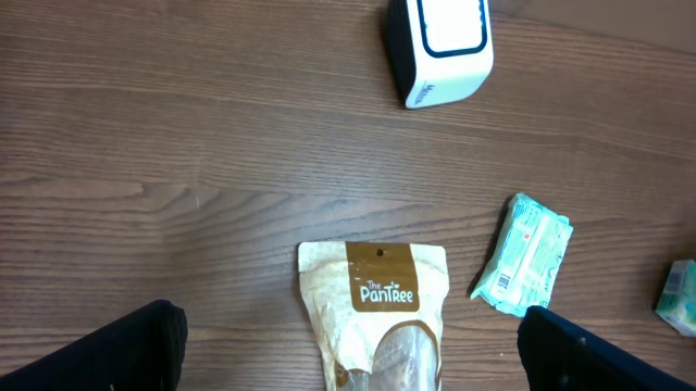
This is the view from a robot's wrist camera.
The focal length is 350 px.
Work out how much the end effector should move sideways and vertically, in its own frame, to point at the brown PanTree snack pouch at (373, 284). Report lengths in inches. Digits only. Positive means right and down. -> [0.8, 5.4]
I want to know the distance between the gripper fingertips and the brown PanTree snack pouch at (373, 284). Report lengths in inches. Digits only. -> 8.9
